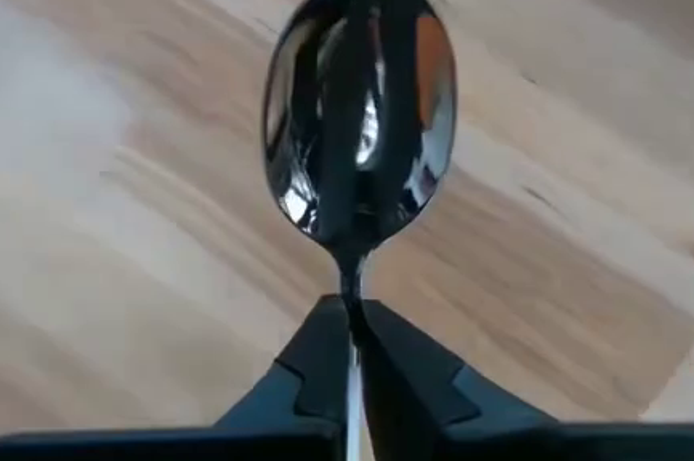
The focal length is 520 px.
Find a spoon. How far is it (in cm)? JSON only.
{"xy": [359, 85], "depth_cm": 9.7}
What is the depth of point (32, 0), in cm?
15.6
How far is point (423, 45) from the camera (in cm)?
9.8
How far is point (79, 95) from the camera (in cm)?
15.5
